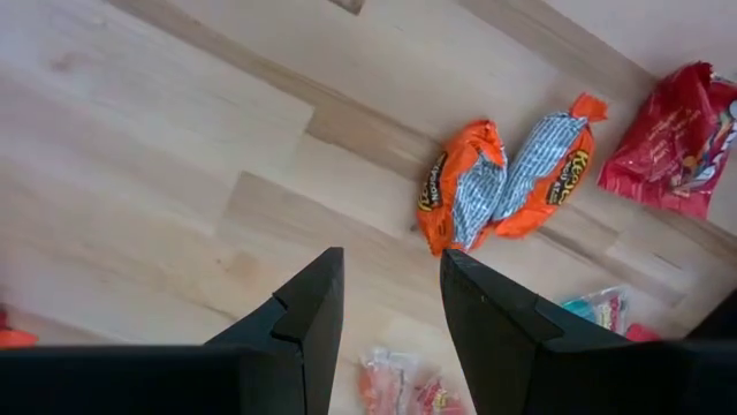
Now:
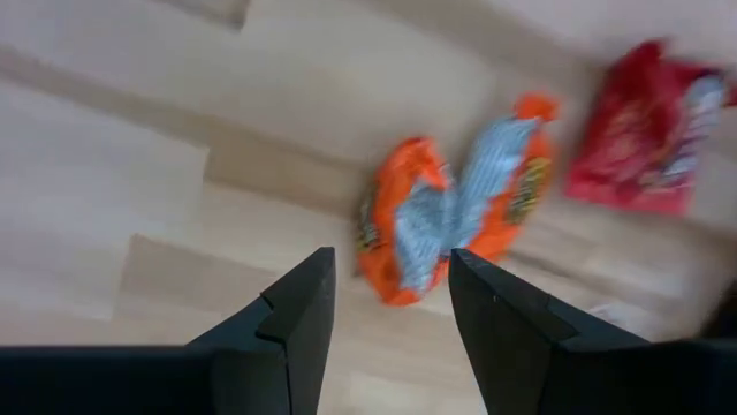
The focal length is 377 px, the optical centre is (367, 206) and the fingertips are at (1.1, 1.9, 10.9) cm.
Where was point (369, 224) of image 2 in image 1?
[433, 187]
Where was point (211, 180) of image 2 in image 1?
[309, 134]
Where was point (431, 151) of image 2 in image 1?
[493, 133]
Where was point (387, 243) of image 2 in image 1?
[446, 205]
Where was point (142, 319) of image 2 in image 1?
[236, 240]
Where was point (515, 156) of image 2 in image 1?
[562, 147]
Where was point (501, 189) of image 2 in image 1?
[545, 173]
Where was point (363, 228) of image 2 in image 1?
[428, 190]
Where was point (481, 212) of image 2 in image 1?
[526, 190]
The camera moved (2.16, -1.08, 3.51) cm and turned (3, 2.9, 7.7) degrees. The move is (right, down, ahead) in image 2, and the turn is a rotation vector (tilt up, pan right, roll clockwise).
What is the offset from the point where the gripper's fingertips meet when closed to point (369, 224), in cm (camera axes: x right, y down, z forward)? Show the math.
In image 1: (433, 187)
Lens distortion: small
Corrected for the turn = (433, 187) rotated by (-3, -2.9, -7.7) degrees = (412, 199)
Shift in x = 412 - 369 = 43 px
Pixels from centre = 412 - 367 = 45 px
Depth = (focal length × move right - pixels from centre × move ahead) / shift = (377 × 2.16 - 45 × 3.51) / 43 = (814.32 - 157.95) / 43 = 656.37 / 43 = 15.3 cm
Right of the camera = (x - centre x) × depth / focal length = (369 - 367) × 15.3 / 377 = 0.1 cm
Down from the camera = (y - centre y) × depth / focal length = (224 - 206) × 15.3 / 377 = 0.7 cm
From the fingertips = (right, down, depth) - fingertips = (0.1, 0.7, 15.3) - (1.1, 1.9, 10.9) = (-1.0, -1.2, 4.4) cm
Between the fingers? no
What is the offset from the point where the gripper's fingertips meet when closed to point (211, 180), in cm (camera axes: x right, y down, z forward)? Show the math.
In image 1: (309, 134)
Lens distortion: small
Corrected for the turn = (309, 134) rotated by (-3, -2.9, -7.7) degrees = (282, 163)
Shift in x = 282 - 211 = 71 px
Pixels from centre = 282 - 367 = -85 px
Depth = (focal length × move right - pixels from centre × move ahead) / shift = (377 × 2.16 - (-85) × 3.51) / 71 = (814.32 - (-298.35)) / 71 = 1112.67 / 71 = 15.7 cm
Right of the camera = (x - centre x) × depth / focal length = (211 - 367) × 15.7 / 377 = -6.5 cm
Down from the camera = (y - centre y) × depth / focal length = (180 - 206) × 15.7 / 377 = -1.1 cm
From the fingertips = (right, down, depth) - fingertips = (-6.5, -1.1, 15.7) - (1.1, 1.9, 10.9) = (-7.6, -3.0, 4.8) cm
Between the fingers? no
